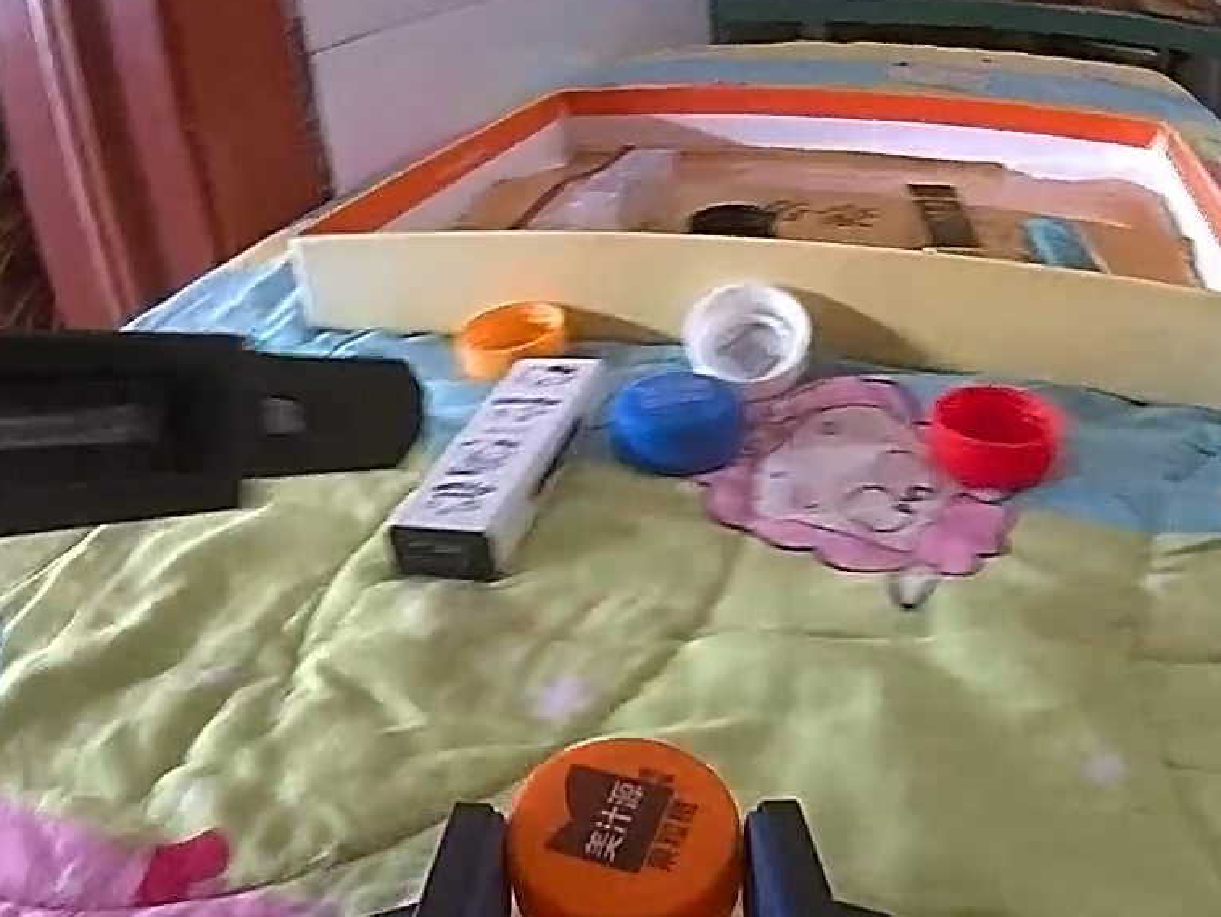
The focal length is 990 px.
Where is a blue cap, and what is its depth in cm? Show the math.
Location: (672, 419)
Opposite edges: (609, 423), (745, 423)
Apparent size = 745 − 609 = 136 px
Physical size ≈ 3.1 cm
Depth = focal length × physical size / apparent size = 990 × 3.1 / 136 = 22.6 cm
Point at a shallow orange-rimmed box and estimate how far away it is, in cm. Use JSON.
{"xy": [385, 260], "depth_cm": 28.8}
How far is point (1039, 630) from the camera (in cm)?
17.0
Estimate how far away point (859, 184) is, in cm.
38.9
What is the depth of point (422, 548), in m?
0.201
